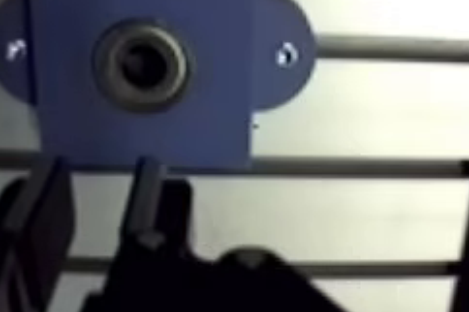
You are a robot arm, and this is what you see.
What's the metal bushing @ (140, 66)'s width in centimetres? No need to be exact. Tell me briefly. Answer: Close to 3 cm.
